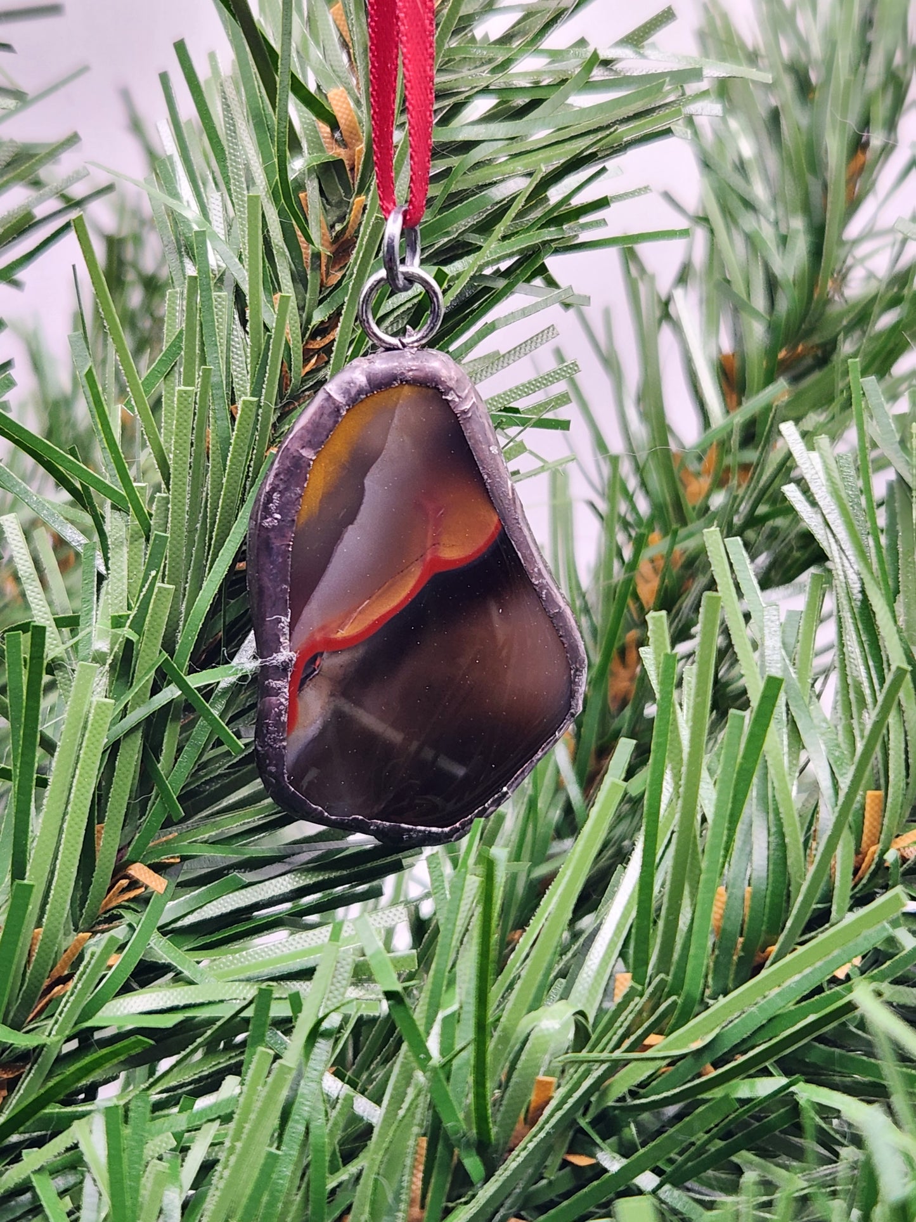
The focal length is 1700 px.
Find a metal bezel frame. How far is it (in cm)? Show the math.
Pixel: (281, 543)
Opposite edges: (350, 829), (399, 352)
Size in the image = √((399 − 350)² + (829 − 352)²) = 480 px
Physical size ≈ 4.4 cm
Depth = focal length × physical size / size in the image = 1700 × 4.4 / 480 = 15.6 cm
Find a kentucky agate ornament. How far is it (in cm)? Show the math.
Pixel: (402, 609)
Opposite edges: (383, 352), (416, 843)
Size in the image = √((416 − 383)² + (843 − 352)²) = 492 px
Physical size ≈ 4.9 cm
Depth = focal length × physical size / size in the image = 1700 × 4.9 / 492 = 16.9 cm
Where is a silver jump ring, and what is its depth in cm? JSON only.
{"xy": [395, 250], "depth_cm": 15.8}
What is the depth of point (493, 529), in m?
0.17
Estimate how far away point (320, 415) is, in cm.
15.6
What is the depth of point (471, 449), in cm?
16.7
